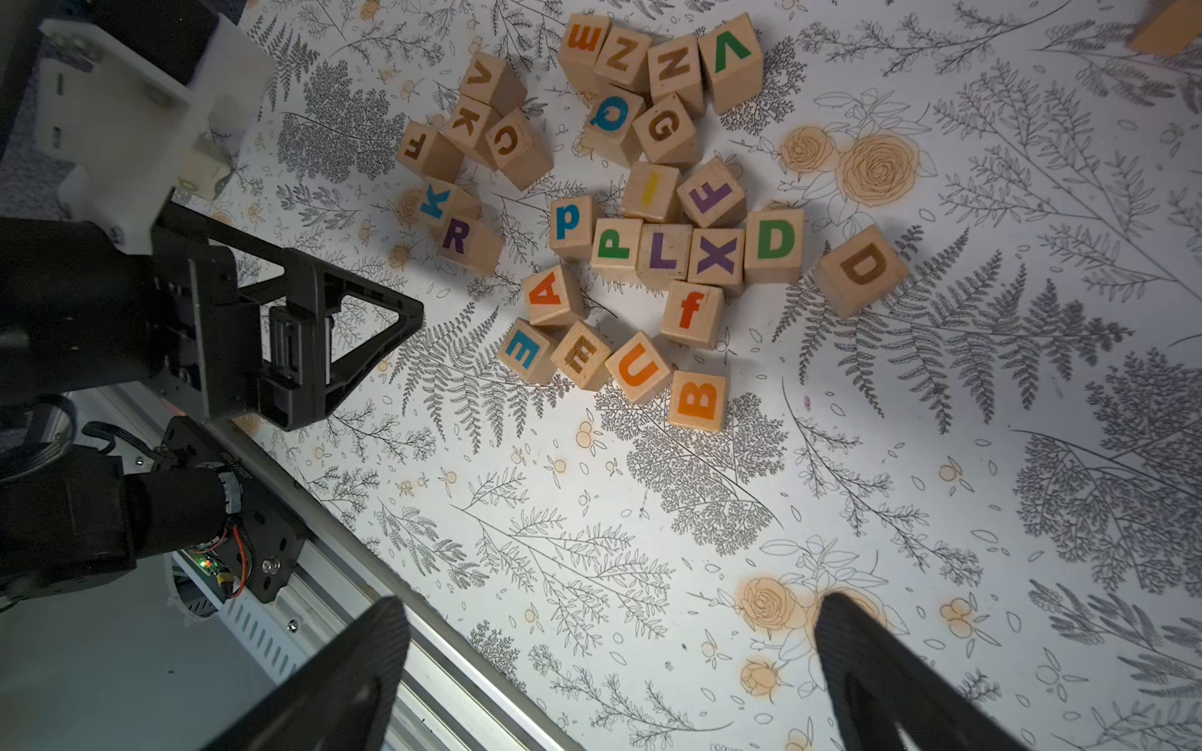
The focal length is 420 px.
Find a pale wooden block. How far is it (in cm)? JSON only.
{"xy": [698, 392], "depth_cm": 23.1}
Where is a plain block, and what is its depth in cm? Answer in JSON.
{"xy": [432, 158], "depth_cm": 30.7}
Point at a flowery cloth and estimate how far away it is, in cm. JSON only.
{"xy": [953, 460], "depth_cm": 21.7}
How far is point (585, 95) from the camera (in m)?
0.299
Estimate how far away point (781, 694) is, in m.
0.233
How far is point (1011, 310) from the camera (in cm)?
21.4
